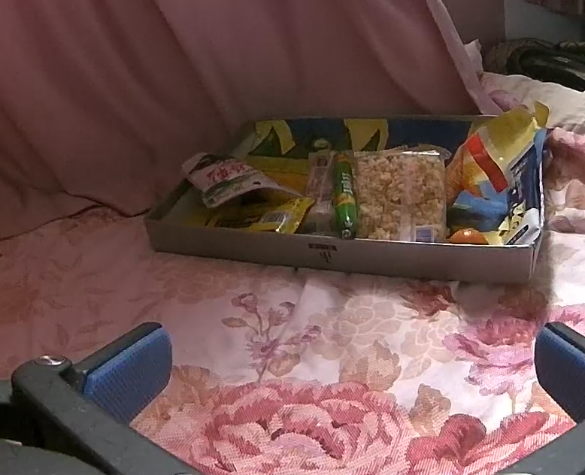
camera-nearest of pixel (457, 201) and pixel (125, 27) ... pixel (457, 201)
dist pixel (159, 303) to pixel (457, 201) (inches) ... 11.1
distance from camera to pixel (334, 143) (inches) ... 25.8
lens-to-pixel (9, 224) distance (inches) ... 22.9
